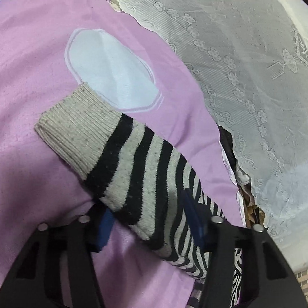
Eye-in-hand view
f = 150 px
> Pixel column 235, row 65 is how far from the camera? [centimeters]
about 38.9 centimeters
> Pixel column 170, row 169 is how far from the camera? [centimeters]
about 14.4 centimeters
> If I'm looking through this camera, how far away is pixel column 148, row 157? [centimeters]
about 13.1 centimeters
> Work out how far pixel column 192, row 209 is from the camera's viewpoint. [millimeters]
about 91 millimeters
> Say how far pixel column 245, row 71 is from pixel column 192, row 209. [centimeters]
about 53.5 centimeters
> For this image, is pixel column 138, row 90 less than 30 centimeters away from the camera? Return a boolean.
true
